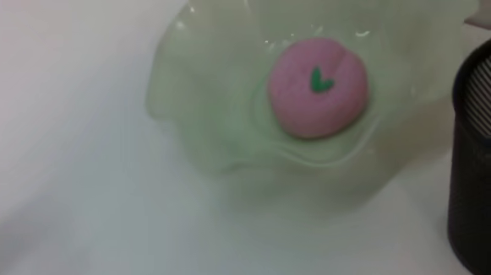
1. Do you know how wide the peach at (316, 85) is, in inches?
Probably around 2.5 in.
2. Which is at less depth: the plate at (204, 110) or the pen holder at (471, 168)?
It's the pen holder.
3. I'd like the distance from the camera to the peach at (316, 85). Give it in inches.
The peach at (316, 85) sits about 12.9 in away.
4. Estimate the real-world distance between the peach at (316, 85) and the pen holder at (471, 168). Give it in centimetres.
Somewhere around 13.5 cm.
